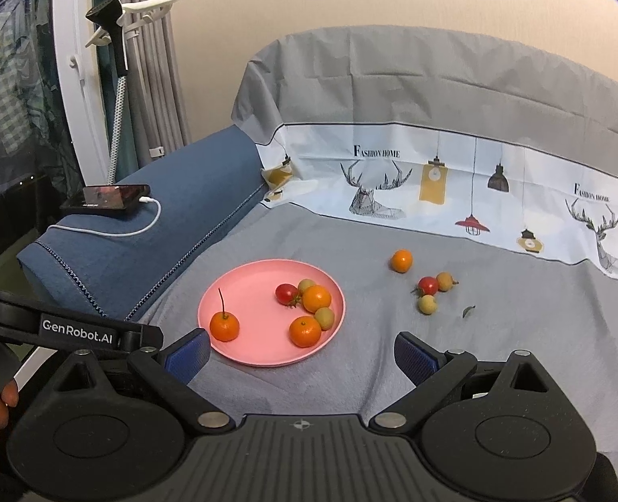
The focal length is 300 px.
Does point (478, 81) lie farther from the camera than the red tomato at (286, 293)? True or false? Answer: true
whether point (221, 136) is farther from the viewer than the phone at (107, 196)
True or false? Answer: true
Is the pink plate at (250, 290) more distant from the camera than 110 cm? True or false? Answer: false
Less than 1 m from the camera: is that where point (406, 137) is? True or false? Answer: true
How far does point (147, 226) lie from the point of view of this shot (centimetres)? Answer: 38.5 cm from the camera.
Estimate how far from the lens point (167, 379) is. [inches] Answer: Roughly 2.7 in.
